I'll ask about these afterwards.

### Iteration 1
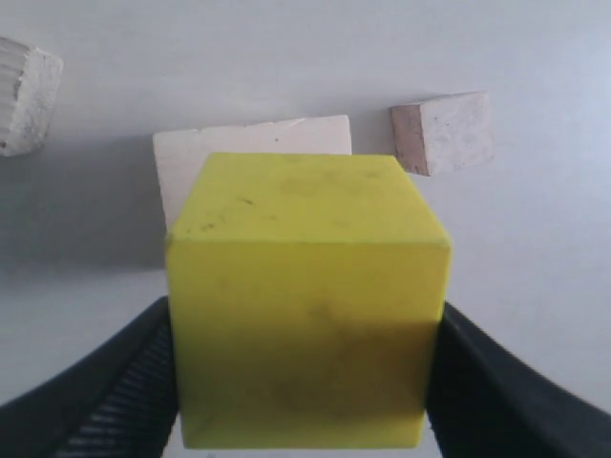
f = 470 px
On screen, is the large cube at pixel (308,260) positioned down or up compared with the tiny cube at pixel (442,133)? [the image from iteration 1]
down
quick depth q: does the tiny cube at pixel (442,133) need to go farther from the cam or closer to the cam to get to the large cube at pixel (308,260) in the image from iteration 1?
closer

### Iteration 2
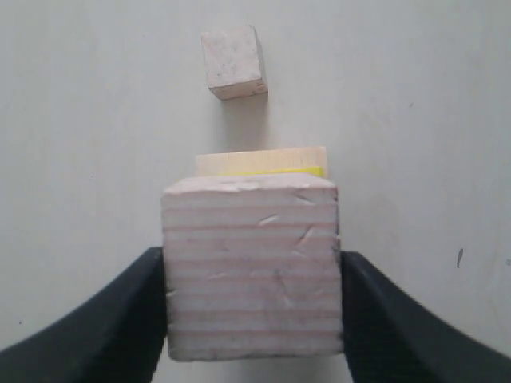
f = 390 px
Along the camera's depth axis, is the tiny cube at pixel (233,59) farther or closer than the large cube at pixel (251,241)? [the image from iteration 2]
farther
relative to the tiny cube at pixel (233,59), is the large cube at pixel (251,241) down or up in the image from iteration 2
down
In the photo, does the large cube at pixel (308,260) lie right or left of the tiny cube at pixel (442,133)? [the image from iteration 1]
left
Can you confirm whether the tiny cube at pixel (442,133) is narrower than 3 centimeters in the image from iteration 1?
No.
